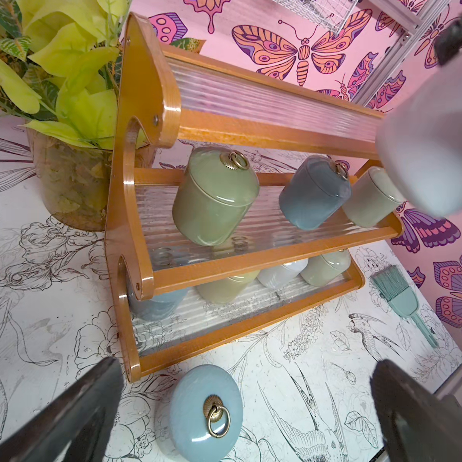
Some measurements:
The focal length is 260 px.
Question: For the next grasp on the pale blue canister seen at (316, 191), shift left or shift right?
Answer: right

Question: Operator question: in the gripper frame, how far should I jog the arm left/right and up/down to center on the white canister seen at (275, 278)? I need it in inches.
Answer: right 1.8 inches, down 7.2 inches

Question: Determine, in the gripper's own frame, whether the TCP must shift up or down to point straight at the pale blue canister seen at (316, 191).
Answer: down

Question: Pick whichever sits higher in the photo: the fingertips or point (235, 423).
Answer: the fingertips

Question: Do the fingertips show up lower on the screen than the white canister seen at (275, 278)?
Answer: yes

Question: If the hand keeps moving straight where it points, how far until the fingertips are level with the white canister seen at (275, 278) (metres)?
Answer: 0.293 metres

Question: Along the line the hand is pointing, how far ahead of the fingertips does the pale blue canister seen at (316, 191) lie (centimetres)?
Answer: 24.8 centimetres

